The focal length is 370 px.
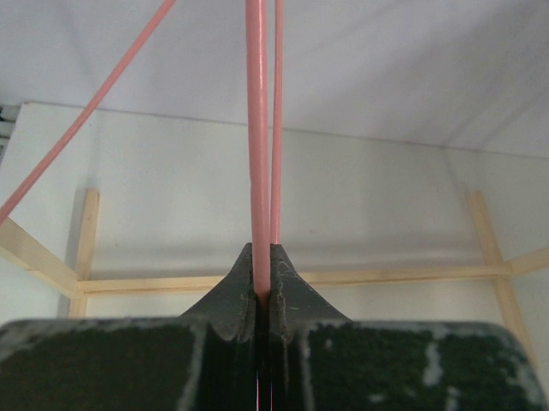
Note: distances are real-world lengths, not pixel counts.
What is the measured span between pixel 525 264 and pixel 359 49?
37.1 centimetres

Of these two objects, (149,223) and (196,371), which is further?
(149,223)

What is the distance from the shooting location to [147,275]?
1.593 ft

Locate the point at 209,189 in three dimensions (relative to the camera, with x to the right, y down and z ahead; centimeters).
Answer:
(-9.7, -2.3, 54.8)

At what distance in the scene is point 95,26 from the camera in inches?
16.68

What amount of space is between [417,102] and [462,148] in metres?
0.181

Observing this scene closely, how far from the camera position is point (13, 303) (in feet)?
1.460

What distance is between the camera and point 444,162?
648 mm

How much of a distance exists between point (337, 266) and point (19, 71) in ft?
1.699

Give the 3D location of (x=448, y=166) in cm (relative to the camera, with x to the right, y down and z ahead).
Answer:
(30.3, -6.8, 64.6)

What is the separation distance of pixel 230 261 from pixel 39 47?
1.204 ft

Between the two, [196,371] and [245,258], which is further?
[245,258]

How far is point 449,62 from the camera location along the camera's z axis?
47.7 centimetres

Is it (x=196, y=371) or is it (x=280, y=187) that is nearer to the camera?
(x=196, y=371)

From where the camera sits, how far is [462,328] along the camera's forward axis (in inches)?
1.32

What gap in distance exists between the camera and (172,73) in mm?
494

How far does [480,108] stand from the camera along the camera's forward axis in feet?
1.847
